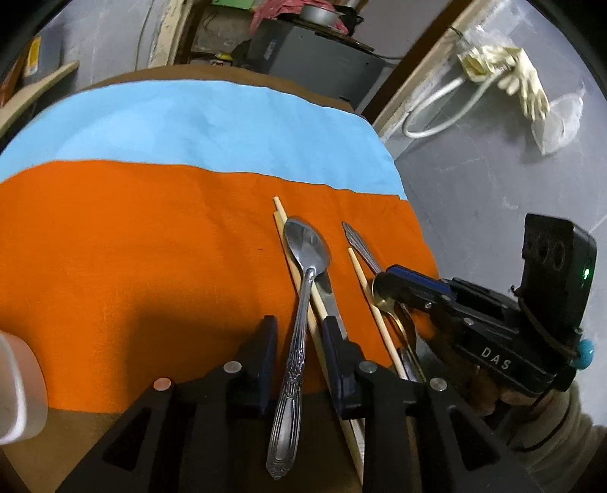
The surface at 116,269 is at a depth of 9 cm.
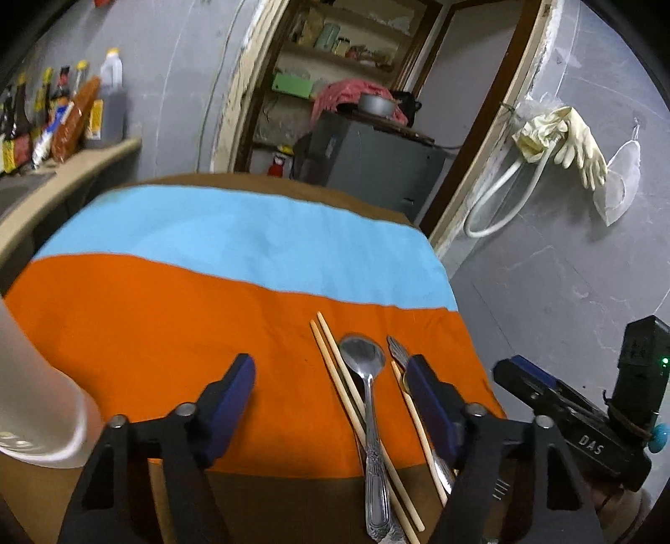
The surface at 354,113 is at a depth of 107 cm.
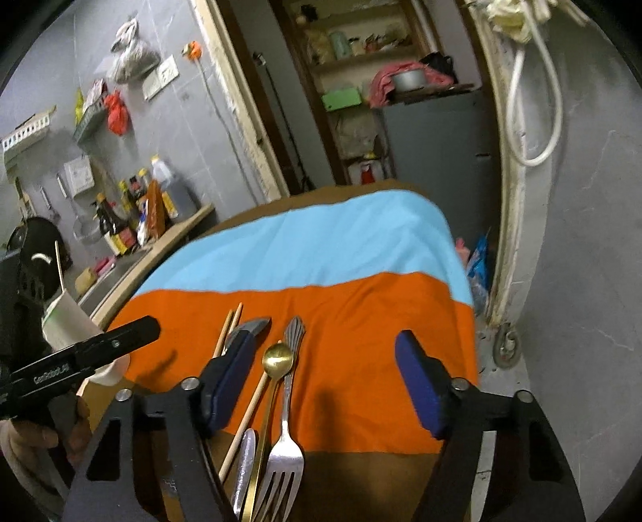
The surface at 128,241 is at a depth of 69 cm.
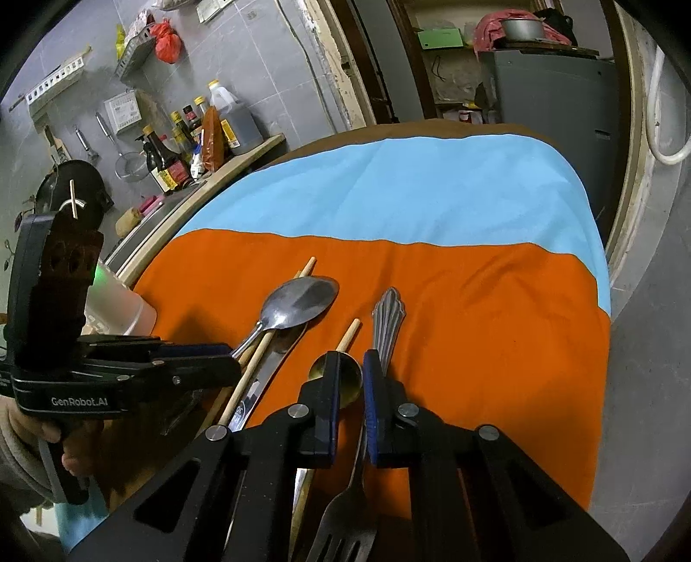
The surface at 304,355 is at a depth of 15 cm.
